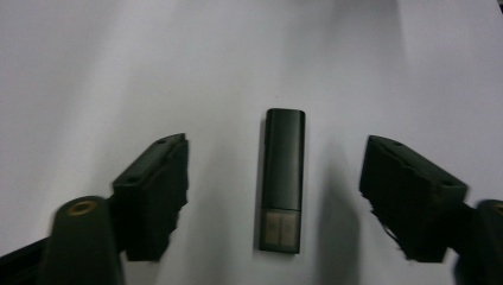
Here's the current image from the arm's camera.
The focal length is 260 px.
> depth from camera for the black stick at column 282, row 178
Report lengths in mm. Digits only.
106
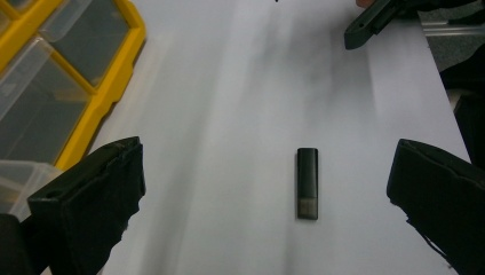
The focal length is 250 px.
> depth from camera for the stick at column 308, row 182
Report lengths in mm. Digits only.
206
